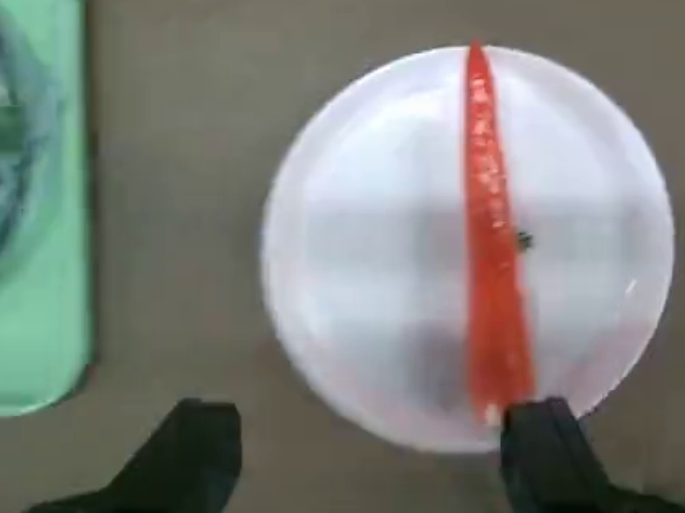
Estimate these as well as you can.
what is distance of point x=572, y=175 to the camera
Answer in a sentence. Its depth is about 0.279 m.
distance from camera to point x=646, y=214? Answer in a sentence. The camera is 0.271 m from point x=646, y=214.
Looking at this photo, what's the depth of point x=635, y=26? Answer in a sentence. The depth is 0.272 m.
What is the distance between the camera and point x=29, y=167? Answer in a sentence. It's 0.295 m away.
